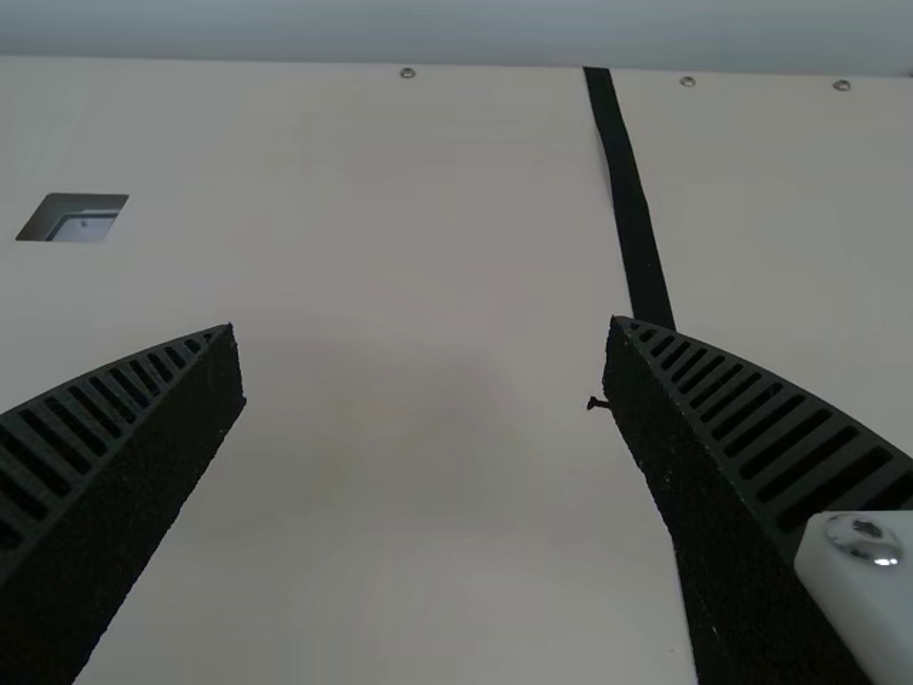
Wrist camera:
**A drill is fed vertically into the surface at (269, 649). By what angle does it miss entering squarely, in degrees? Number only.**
0

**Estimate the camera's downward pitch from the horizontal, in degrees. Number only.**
53

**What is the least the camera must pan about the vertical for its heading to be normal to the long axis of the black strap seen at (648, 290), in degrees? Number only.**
88

